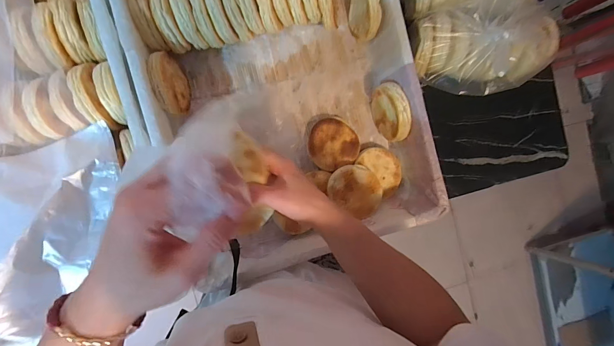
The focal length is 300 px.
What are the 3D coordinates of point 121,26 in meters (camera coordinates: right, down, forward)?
(-0.253, -0.199, 0.404)

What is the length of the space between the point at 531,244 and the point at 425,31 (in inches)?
55.94

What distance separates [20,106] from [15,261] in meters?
0.20

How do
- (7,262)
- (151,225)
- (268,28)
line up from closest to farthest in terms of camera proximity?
1. (151,225)
2. (7,262)
3. (268,28)

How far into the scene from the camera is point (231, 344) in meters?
0.24

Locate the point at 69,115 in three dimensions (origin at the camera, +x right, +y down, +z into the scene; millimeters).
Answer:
(-333, -80, 417)

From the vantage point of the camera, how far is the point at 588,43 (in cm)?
144.6

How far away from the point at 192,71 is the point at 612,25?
1108mm

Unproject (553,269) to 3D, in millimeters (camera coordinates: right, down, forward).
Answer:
(1159, 454, 1398)

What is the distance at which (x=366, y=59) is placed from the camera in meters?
0.56

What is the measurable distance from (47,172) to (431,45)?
612 mm

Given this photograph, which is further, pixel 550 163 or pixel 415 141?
pixel 550 163

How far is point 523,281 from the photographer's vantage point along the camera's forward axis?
1.43m

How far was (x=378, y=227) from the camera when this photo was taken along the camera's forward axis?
0.50 m

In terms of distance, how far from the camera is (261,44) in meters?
0.54

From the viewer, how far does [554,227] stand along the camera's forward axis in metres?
1.38

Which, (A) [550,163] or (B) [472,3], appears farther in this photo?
(A) [550,163]

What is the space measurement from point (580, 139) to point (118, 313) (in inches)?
76.93

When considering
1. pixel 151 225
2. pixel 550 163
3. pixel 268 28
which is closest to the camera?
pixel 151 225

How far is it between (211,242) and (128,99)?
1.049 feet

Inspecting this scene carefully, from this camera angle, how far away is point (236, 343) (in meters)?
0.24

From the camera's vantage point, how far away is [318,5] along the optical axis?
1.578ft

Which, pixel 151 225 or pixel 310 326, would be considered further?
pixel 310 326
